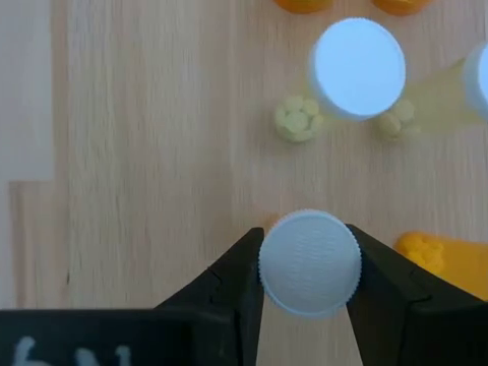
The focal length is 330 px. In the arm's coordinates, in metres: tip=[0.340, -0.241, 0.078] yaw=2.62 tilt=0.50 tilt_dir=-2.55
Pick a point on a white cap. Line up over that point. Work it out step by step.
White cap: pixel (310, 261)
Going straight down, the gripper lands at: (298, 241)
Error right in the image ≈ -0.005 m (as if seen from straight overhead; perspective puts the point's pixel right of the landing spot)
Error up in the image ≈ -0.003 m
Image right, in the arm's axes = (cos(yaw), sin(yaw)) = (cos(2.62), sin(2.62)) = (-0.867, 0.498)
Image up, in the arm's axes = (-sin(yaw), cos(yaw)) = (-0.498, -0.867)
Move = error right × image right + error up × image up = -0.005 × (-0.867, 0.498) + (-0.003) × (-0.498, -0.867) = (0.006, 0.000) m
New position = tip + move = (0.340, -0.241) + (0.006, 0.000) = (0.346, -0.241) m
Length of the move = √(0.006² + 0.000²) = 0.006 m
Lined up before the move (within 0.02 m)? 0.006 < 0.02, so yes
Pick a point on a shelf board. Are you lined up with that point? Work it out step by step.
Shelf board: pixel (140, 153)
Going straight down, the gripper lands at: (298, 241)
Error right in the image ≈ -0.055 m
Error up in the image ≈ 0.033 m
Image right, in the arm's axes = (cos(yaw), sin(yaw)) = (cos(2.62), sin(2.62)) = (-0.867, 0.498)
Image up, in the arm's axes = (-sin(yaw), cos(yaw)) = (-0.498, -0.867)
Move = error right × image right + error up × image up = -0.055 × (-0.867, 0.498) + 0.033 × (-0.498, -0.867) = (0.031, -0.056) m
New position = tip + move = (0.340, -0.241) + (0.031, -0.056) = (0.371, -0.297) m
Length of the move = √(0.031² + (-0.056)²) = 0.064 m
Lined up (within 0.02 m)? 0.064 ≥ 0.02, so no
